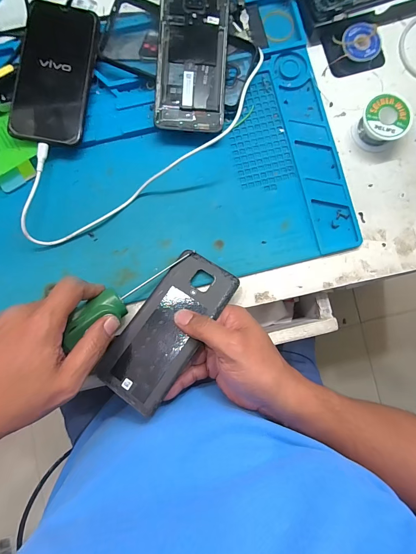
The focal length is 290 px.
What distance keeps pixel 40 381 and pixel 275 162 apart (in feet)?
1.042

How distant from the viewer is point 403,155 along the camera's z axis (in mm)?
346

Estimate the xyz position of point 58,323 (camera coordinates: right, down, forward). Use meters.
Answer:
(-0.122, 0.038, 0.242)

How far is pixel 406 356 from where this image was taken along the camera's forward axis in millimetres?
1152

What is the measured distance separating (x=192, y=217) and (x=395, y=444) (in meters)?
0.300

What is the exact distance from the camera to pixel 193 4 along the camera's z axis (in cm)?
31.9

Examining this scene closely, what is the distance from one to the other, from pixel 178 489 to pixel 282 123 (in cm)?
37.6

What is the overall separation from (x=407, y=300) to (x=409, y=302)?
0.42 inches

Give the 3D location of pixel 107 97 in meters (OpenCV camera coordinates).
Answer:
(-0.116, -0.206, 0.338)

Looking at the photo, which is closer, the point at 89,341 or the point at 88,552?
the point at 88,552

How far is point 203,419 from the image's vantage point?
281 mm

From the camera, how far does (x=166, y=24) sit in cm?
31.9

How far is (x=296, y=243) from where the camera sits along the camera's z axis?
330 mm

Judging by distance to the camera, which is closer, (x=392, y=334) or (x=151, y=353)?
(x=151, y=353)

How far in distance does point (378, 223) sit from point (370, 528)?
11.12 inches

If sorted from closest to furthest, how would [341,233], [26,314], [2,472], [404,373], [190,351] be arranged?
[26,314] < [190,351] < [341,233] < [2,472] < [404,373]

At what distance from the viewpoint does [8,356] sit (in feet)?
0.721

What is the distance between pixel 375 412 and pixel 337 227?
198mm

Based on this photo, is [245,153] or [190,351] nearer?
[190,351]

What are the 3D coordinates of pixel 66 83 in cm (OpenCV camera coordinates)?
(-15.4, -21.1, 32.0)

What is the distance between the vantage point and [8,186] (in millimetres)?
328

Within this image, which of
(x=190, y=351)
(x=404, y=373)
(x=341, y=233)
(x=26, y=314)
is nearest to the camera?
(x=26, y=314)

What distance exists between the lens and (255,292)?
0.330 m
